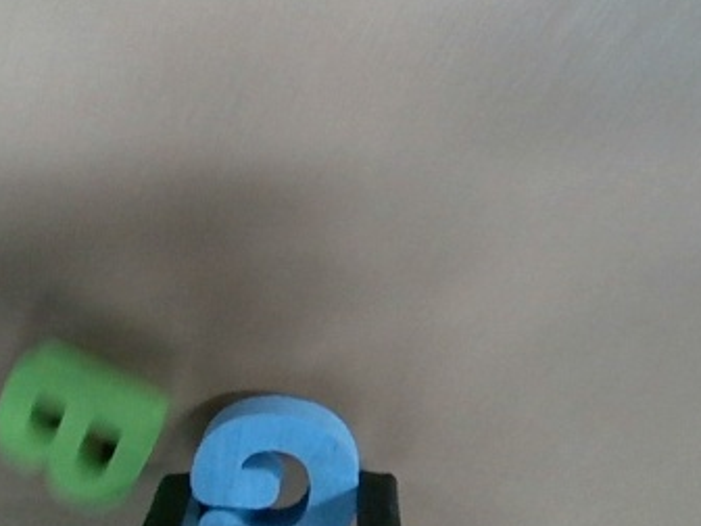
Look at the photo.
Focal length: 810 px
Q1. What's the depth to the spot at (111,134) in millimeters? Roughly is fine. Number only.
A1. 155

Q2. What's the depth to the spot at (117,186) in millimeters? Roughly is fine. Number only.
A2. 157

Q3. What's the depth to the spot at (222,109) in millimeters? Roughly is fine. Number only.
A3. 154

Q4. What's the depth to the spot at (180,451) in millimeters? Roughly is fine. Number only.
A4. 169

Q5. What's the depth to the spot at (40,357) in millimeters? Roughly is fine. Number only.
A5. 157

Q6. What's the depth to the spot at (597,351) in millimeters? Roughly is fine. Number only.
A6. 164

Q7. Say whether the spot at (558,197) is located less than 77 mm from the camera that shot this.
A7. no

